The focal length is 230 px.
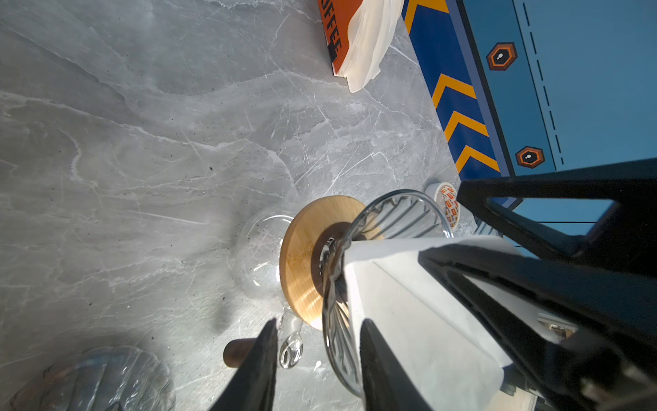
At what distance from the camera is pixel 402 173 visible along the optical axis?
418 mm

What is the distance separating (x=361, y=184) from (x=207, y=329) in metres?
0.27

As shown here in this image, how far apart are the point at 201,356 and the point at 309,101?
0.31 meters

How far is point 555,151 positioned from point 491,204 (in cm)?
47.5

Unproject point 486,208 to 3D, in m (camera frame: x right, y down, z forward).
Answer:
(0.098, 0.004, 0.136)

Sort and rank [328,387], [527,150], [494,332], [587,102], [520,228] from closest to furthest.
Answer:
1. [494,332]
2. [520,228]
3. [328,387]
4. [587,102]
5. [527,150]

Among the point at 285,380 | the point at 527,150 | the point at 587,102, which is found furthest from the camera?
the point at 527,150

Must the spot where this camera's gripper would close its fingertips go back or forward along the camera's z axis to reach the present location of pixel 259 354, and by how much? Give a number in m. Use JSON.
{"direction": "back", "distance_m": 0.021}

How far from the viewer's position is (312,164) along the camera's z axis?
31.7 centimetres

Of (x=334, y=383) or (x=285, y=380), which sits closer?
(x=285, y=380)

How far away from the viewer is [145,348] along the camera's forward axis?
0.696ft

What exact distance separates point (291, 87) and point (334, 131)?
0.269ft

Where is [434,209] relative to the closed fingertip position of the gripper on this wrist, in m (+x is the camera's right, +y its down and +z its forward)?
(0.073, -0.046, 0.051)

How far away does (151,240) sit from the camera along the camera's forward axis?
218 mm

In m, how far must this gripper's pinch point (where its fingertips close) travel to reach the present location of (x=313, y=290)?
0.07

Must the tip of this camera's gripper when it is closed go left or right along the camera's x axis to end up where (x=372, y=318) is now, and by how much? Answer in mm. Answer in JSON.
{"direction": "right", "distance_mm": 27}

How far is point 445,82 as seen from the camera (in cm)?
51.4

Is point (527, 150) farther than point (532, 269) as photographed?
Yes

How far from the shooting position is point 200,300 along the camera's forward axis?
0.24 meters

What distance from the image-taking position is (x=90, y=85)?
0.660 feet

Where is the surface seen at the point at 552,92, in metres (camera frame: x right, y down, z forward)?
(0.410, -0.178, 0.405)

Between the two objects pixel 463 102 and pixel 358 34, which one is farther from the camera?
pixel 463 102

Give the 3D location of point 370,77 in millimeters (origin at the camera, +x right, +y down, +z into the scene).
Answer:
(75, -170, 340)

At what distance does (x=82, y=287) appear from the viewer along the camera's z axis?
192 millimetres

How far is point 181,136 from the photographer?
0.24 m

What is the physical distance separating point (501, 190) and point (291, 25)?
0.32 meters

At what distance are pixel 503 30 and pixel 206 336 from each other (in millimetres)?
630
